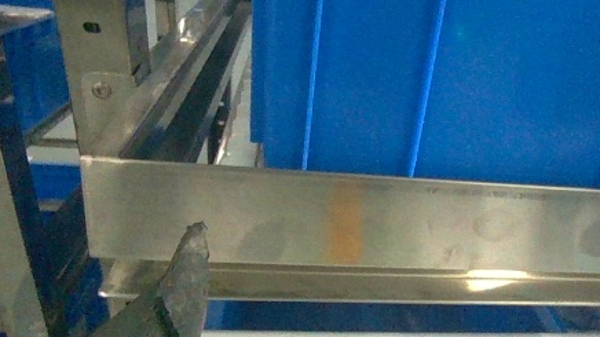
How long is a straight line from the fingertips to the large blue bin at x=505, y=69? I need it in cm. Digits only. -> 24.9
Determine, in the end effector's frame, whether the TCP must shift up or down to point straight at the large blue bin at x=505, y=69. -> down
